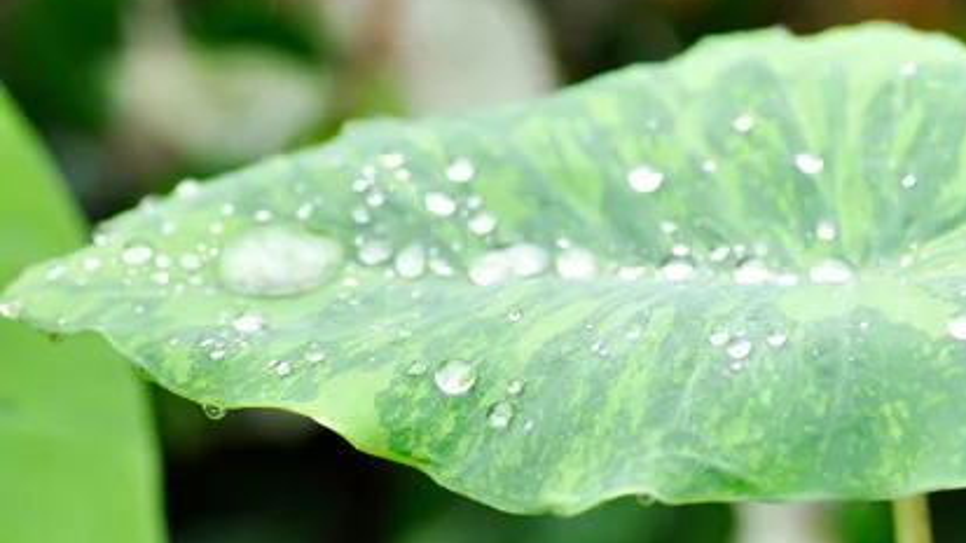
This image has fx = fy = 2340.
The true length of the dew drop on leaf at (279, 263), not its pixel size, is 0.7 inches.
